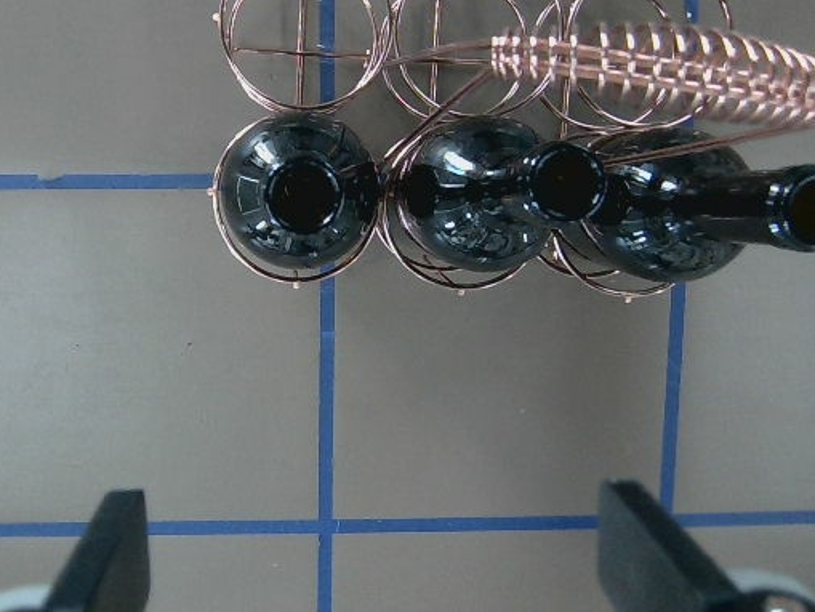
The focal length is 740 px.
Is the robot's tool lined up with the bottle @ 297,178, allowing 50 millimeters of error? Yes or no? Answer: no
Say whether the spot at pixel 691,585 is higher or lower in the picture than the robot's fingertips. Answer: lower
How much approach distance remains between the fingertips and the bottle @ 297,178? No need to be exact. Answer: 8 centimeters
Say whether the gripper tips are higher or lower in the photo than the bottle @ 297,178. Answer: lower
